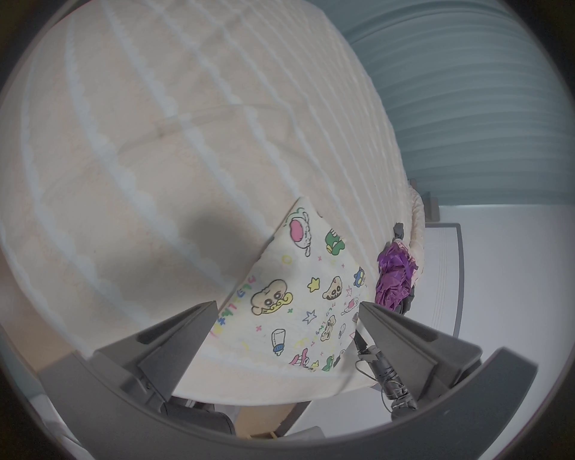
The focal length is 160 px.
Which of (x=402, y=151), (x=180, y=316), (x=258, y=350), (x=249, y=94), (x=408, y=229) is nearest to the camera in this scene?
(x=180, y=316)

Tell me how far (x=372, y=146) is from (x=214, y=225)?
55.7 centimetres

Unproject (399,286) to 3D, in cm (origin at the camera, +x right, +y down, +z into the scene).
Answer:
(38.4, 19.4, 44.2)

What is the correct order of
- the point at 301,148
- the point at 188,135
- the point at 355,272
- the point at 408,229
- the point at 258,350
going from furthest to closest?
1. the point at 408,229
2. the point at 355,272
3. the point at 301,148
4. the point at 258,350
5. the point at 188,135

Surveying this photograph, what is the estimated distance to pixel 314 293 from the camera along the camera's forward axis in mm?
195

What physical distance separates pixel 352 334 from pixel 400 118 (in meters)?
1.497

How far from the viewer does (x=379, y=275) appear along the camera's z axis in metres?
0.473

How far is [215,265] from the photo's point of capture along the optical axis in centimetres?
14.4

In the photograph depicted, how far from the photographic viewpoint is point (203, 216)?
0.137m

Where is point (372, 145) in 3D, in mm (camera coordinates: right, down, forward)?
(300, -297, 458)

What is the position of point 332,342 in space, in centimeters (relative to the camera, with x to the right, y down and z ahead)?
(8.5, 20.8, 24.1)

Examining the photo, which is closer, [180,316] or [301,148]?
[180,316]

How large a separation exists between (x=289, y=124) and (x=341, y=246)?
21.0cm

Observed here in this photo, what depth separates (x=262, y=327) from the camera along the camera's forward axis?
148mm

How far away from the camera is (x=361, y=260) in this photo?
1.188 feet

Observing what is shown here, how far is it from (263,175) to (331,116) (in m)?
0.250

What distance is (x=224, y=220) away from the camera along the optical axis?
15.1 centimetres

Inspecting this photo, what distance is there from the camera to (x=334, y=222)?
0.920 feet

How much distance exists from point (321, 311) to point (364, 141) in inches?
18.64

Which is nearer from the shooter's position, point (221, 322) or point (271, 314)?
point (221, 322)

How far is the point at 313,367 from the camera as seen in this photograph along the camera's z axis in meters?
0.203

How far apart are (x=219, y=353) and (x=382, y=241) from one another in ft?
1.781
